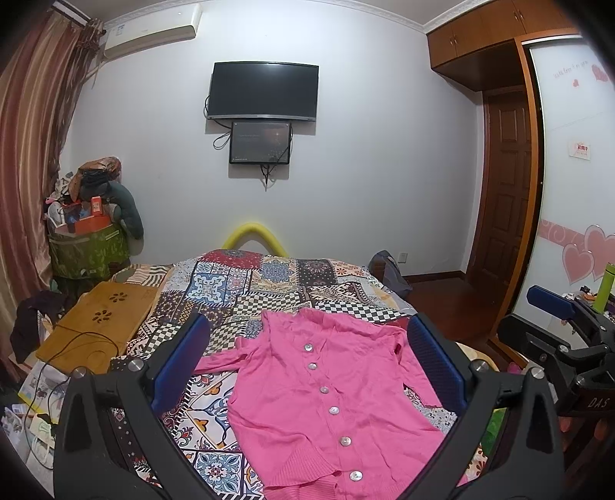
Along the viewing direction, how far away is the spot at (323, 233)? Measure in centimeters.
Roughly 176.0 centimeters.
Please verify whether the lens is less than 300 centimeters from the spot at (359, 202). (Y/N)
Y
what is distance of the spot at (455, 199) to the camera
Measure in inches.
Looks like 75.4 inches.
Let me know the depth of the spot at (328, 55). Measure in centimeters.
About 132.2 centimeters.
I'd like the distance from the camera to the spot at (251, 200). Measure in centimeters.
Approximately 158.3 centimeters.
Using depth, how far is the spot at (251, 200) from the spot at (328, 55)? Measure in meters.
Close to 1.266 meters.
